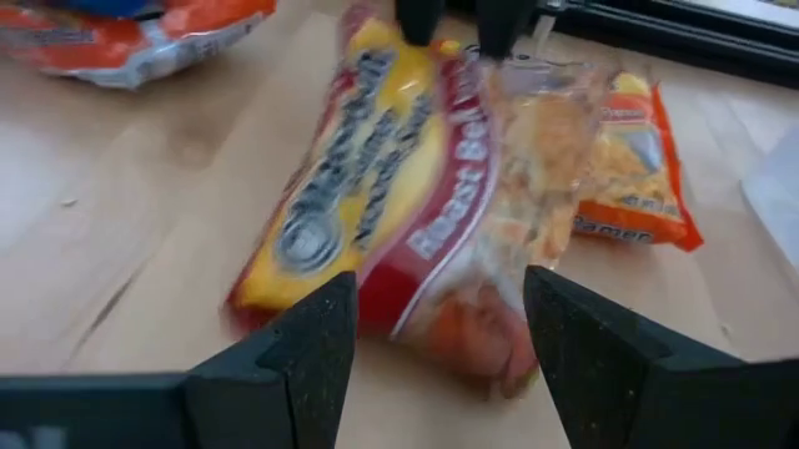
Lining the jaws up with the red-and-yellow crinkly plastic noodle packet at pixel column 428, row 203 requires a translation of 0.2 centimeters to the left and 1.6 centimeters up.
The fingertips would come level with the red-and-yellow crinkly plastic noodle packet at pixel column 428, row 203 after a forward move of 3.1 centimeters.
